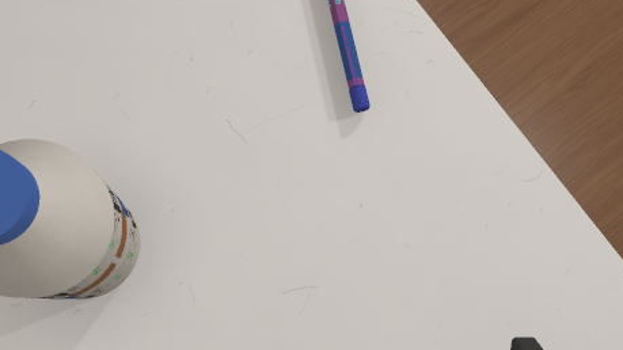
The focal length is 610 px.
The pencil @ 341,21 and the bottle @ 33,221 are 24.4 cm apart.
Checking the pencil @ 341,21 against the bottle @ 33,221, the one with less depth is the bottle.
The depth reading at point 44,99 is 35.8 cm.
